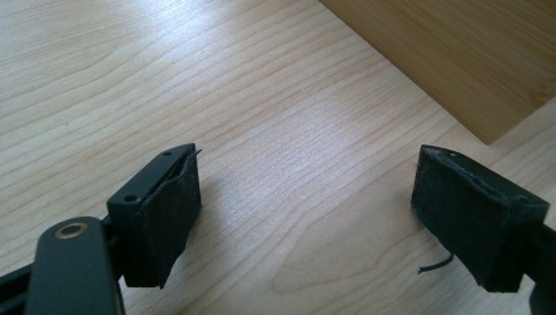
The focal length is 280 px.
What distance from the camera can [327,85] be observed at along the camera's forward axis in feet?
0.41

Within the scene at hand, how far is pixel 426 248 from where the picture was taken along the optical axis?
94 millimetres

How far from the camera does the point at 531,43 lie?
8.3 centimetres

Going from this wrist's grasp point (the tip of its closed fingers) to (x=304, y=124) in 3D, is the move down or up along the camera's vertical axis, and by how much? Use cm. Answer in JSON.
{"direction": "up", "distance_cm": 2.0}

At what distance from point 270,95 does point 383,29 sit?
0.192 feet

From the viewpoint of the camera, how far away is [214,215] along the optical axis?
10.0cm

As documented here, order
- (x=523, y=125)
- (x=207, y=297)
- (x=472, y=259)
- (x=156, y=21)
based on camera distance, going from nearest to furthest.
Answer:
(x=472, y=259)
(x=207, y=297)
(x=523, y=125)
(x=156, y=21)

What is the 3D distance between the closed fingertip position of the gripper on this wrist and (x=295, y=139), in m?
0.01

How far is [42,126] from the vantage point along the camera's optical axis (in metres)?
0.12

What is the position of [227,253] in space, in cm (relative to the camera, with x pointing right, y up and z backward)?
(-1.6, -3.2, -9.4)

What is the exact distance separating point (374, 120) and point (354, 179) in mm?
29

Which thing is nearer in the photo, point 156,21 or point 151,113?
point 151,113

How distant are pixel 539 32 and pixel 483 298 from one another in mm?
80

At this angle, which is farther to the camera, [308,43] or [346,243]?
[308,43]

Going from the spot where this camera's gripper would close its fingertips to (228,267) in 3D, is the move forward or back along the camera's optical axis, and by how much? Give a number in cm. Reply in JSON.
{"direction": "back", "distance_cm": 2.0}

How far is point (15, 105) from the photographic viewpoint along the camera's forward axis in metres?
0.12

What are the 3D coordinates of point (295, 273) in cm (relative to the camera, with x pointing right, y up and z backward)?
(0.6, -3.8, -9.1)

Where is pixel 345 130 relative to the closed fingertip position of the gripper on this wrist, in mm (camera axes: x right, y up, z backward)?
(17, 17, -3)

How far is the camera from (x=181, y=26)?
0.14 m

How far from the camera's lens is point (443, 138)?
114 mm

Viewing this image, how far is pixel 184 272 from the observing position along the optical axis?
9.2 centimetres

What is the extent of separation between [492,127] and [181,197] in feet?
0.37

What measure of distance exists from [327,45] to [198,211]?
98 millimetres

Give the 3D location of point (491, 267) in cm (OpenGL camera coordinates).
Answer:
(4.7, -2.4, -6.2)

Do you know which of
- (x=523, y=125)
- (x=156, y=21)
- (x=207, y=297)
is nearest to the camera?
(x=207, y=297)

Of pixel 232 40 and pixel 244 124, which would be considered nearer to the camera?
pixel 244 124

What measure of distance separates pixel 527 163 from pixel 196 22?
0.16 meters
